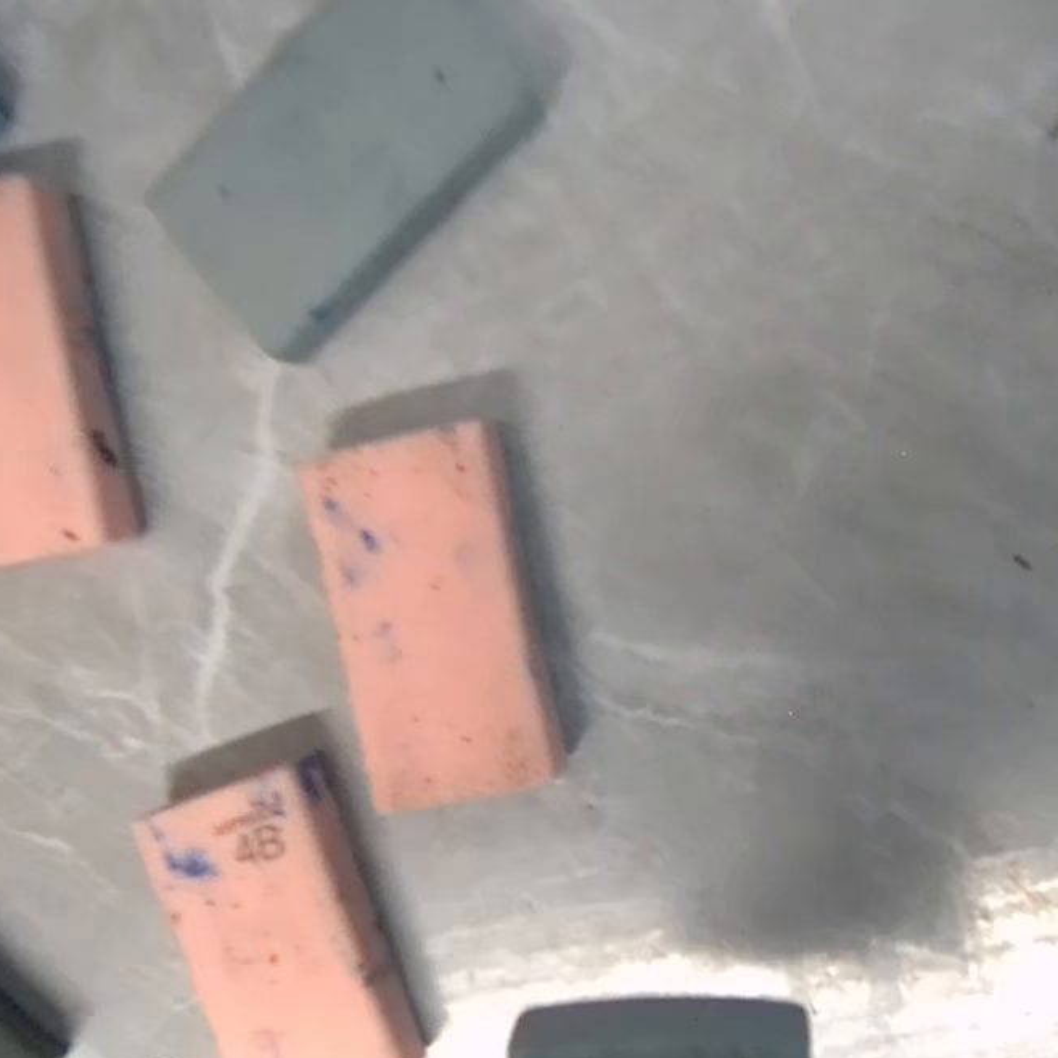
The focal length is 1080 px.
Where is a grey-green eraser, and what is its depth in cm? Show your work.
Location: (394, 97)
Opposite edges: (210, 283), (485, 3)
Apparent size = sqrt((485 - 210)^2 + (283 - 3)^2) = 392 px
True size: about 4.6 cm
Depth = focal length * true size / apparent size = 1080 * 4.6 / 392 = 12.7 cm
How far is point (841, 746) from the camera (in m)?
0.143
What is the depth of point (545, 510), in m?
0.143
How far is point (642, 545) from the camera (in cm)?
14.2
